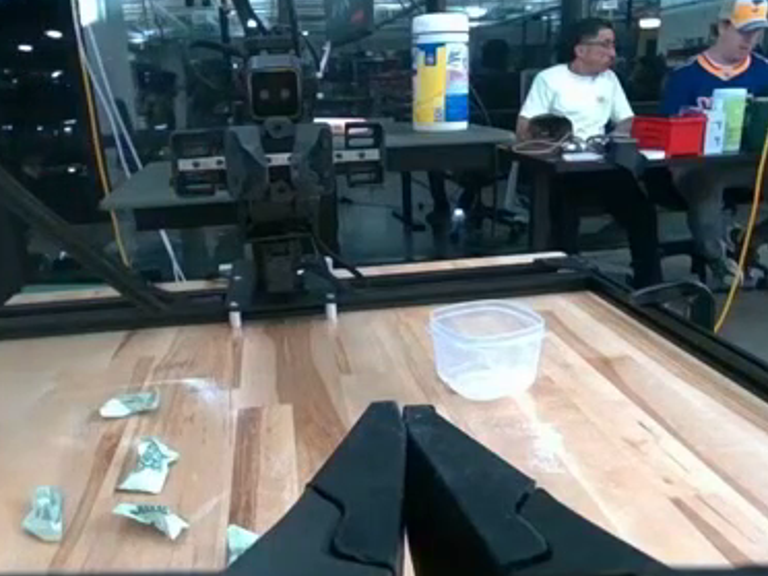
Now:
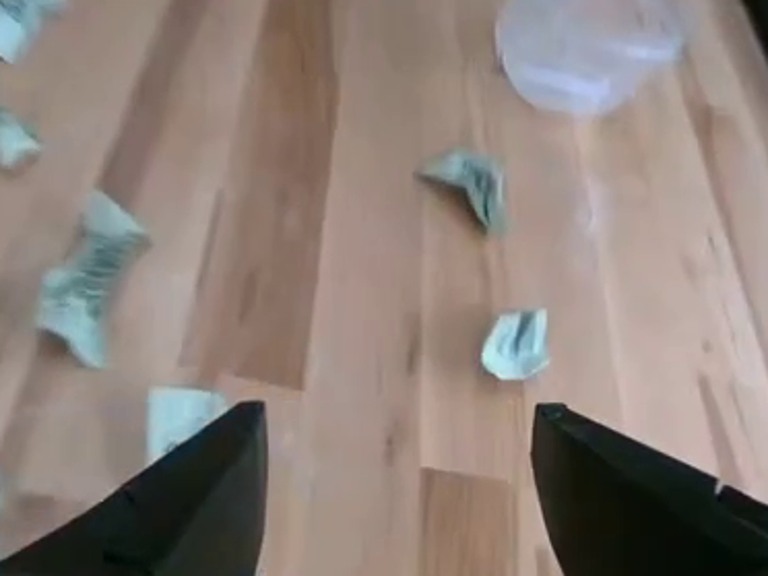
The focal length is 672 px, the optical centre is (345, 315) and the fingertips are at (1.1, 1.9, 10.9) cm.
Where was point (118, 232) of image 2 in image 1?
[248, 542]
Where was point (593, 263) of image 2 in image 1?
[560, 464]
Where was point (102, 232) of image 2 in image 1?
[239, 546]
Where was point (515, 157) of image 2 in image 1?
[482, 431]
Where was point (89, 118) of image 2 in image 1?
[211, 502]
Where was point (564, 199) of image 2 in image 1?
[524, 440]
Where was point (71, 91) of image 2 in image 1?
[197, 493]
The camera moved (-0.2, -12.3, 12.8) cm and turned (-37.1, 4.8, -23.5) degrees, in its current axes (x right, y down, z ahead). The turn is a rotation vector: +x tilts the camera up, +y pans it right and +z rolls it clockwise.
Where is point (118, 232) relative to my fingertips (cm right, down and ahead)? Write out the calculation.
In image 1: (248, 542)
Lens distortion: small
Corrected for the turn = (248, 542) rotated by (37.1, -4.8, 23.5) degrees = (194, 29)
Parallax in y = 29 - 232 = -203 px
Pixels from centre = 29 - 315 = -286 px
Depth = (focal length * move down - pixels from centre * move ahead) / parallax = (672 * (-12.3) - (-286) * 12.8) / (-203) = (-8265.6 - (-3660.8)) / (-203) = -4604.8 / (-203) = 22.7 cm
Right of the camera = (x - centre x) * depth / focal length = (118 - 345) * 22.7 / 672 = -7.7 cm
Down from the camera = (y - centre y) * depth / focal length = (232 - 315) * 22.7 / 672 = -2.8 cm
Offset = (right, down, depth) - fingertips = (-7.7, -2.8, 22.7) - (1.1, 1.9, 10.9) = (-8.8, -4.7, 11.8) cm
Between the fingers? no
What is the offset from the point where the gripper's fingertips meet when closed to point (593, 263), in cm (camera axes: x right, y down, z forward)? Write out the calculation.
In image 1: (560, 464)
Lens distortion: small
Corrected for the turn = (560, 464) rotated by (37.1, -4.8, 23.5) degrees = (519, 90)
Parallax in y = 90 - 263 = -173 px
Pixels from centre = 90 - 315 = -225 px
Depth = (focal length * move down - pixels from centre * move ahead) / parallax = (672 * (-12.3) - (-225) * 12.8) / (-173) = (-8265.6 - (-2880)) / (-173) = -5385.6 / (-173) = 31.1 cm
Right of the camera = (x - centre x) * depth / focal length = (593 - 345) * 31.1 / 672 = 11.5 cm
Down from the camera = (y - centre y) * depth / focal length = (263 - 315) * 31.1 / 672 = -2.4 cm
Offset = (right, down, depth) - fingertips = (11.5, -2.4, 31.1) - (1.1, 1.9, 10.9) = (10.4, -4.3, 20.2) cm
Between the fingers? no
